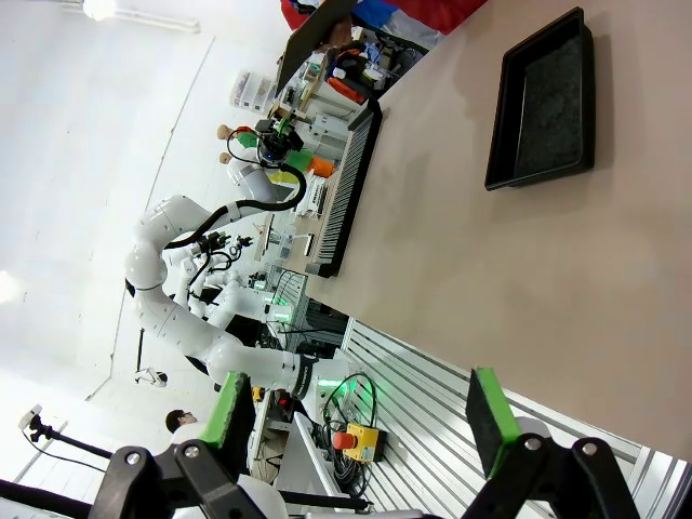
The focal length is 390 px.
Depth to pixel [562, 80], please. Estimated at 32.2 centimetres.
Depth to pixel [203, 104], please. Estimated at 481.9 centimetres.
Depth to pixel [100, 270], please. Estimated at 468.1 centimetres.
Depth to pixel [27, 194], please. Estimated at 411.7 centimetres.
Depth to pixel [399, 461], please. Estimated at 70.7 centimetres.
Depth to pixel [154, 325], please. Estimated at 92.6 centimetres.
